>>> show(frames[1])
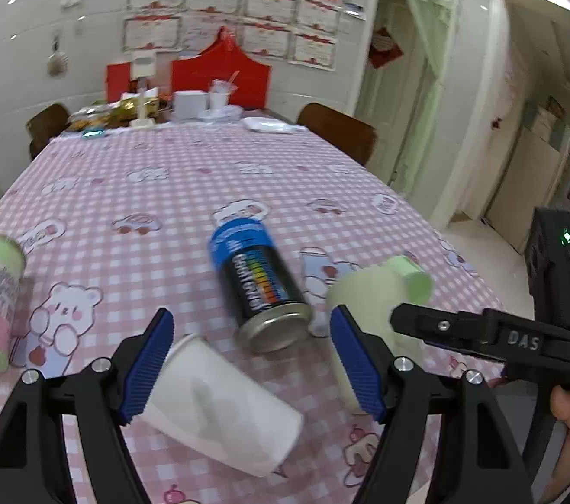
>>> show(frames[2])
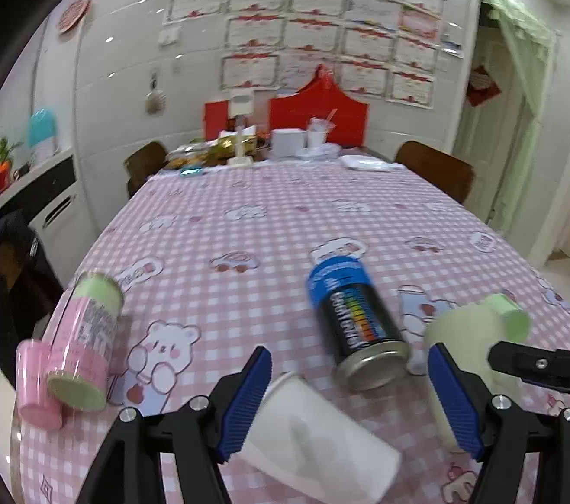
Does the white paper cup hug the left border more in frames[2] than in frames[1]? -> no
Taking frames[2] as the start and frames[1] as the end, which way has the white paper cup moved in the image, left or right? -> left
